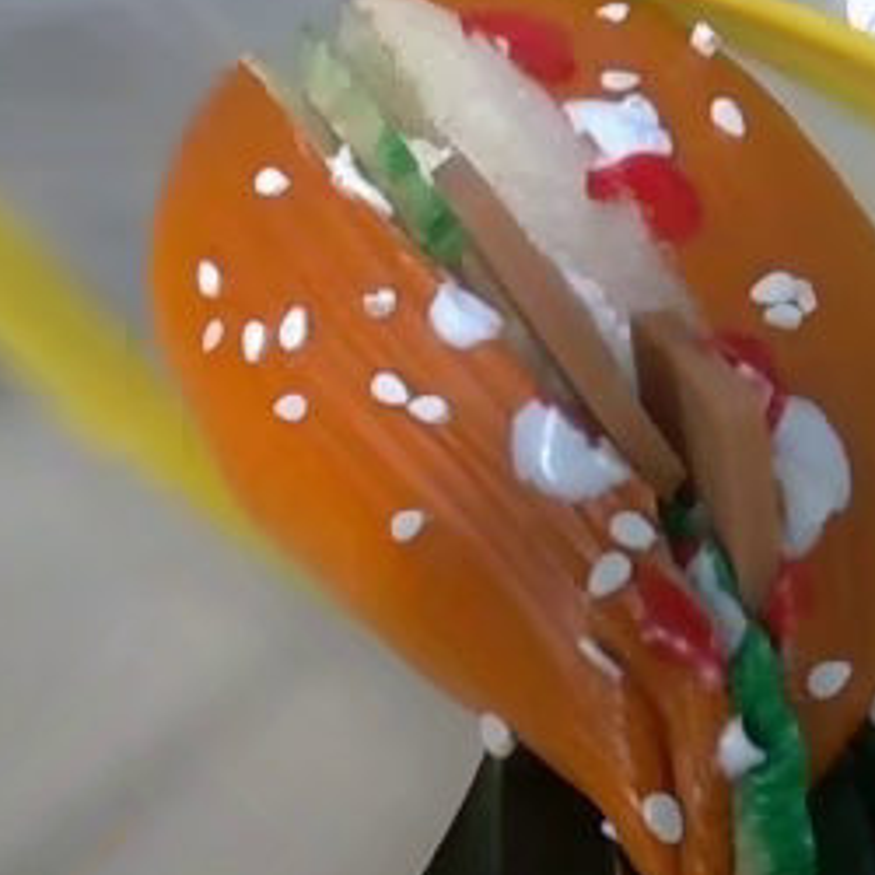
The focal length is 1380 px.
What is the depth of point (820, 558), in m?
0.07
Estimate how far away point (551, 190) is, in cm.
7.5
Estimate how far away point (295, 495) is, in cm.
7.6
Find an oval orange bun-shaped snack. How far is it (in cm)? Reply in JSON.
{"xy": [400, 425], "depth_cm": 7.2}
